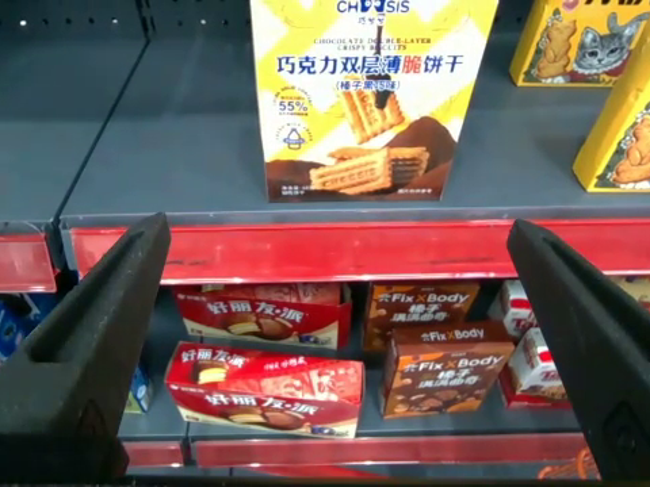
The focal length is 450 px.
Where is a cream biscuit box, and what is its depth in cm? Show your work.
Position in the image: (362, 88)
Opposite edges: (257, 101), (469, 101)
Size in the image = 469 − 257 = 212 px
True size ≈ 11.4 cm
Depth = focal length × true size / size in the image = 450 × 11.4 / 212 = 24.2 cm
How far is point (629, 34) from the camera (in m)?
0.374
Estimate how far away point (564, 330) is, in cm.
9.5
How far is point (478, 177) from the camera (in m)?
0.310
